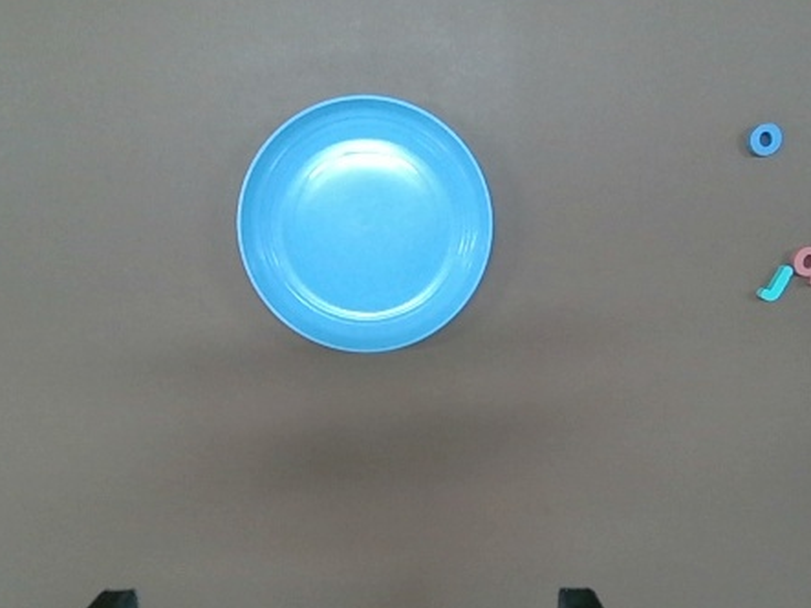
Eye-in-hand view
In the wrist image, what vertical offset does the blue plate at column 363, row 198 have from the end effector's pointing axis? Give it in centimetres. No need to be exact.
Up: 14 centimeters
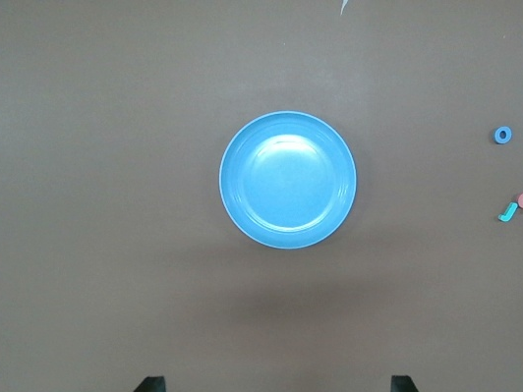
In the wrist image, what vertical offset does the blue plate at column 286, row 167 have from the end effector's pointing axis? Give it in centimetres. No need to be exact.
Up: 13 centimeters
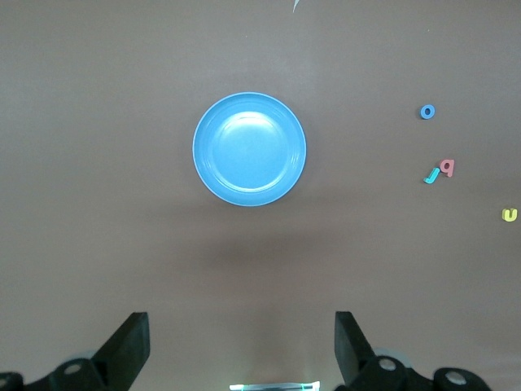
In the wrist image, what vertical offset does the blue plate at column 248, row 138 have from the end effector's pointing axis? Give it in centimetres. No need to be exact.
Up: 14 centimeters
